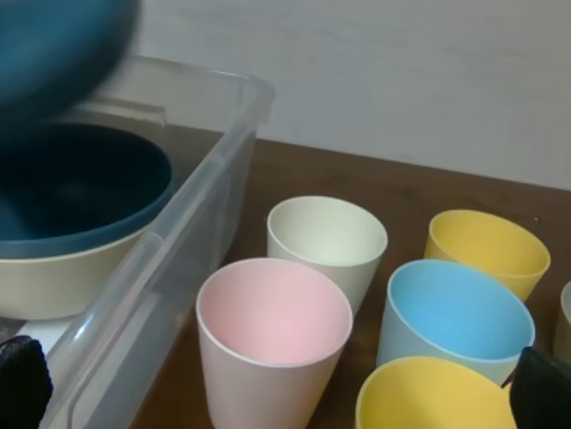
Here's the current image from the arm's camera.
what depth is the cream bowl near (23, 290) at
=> The depth is 27.0 cm.
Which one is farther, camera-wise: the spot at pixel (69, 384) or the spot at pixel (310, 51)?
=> My answer is the spot at pixel (310, 51).
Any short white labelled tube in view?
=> Nope
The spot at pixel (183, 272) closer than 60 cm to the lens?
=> Yep
